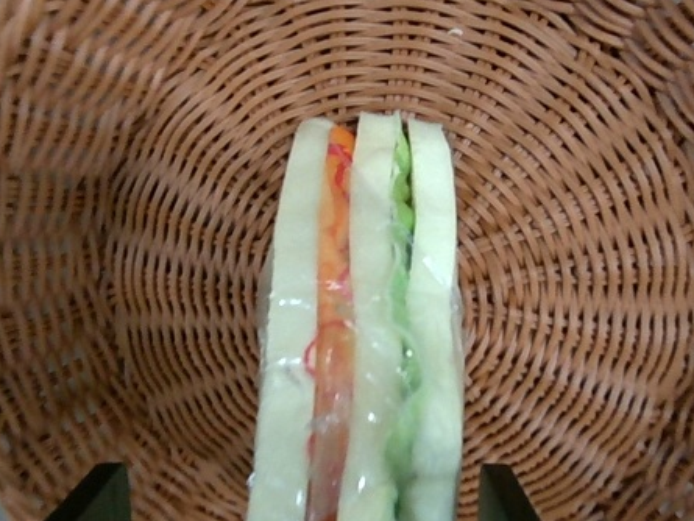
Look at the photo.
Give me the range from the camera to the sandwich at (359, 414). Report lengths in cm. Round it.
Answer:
14cm
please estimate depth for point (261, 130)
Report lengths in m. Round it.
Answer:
0.21m
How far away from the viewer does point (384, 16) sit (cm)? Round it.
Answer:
20cm
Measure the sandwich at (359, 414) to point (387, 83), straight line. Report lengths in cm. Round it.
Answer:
12cm
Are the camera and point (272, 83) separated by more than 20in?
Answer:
No
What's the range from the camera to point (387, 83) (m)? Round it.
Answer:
0.21m
